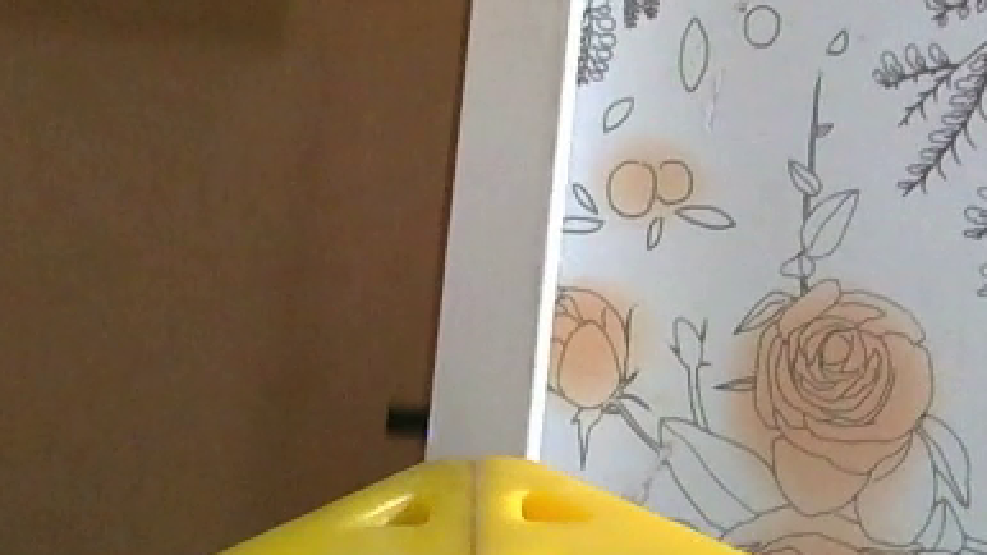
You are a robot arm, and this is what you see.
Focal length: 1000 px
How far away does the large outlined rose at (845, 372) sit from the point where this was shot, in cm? It's 15.1 cm away.
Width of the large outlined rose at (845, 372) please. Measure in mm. Best guess: 26 mm.
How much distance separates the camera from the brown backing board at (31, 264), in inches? Roughly 6.6 in.
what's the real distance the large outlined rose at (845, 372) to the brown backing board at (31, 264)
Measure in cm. Best guess: 13.3 cm.
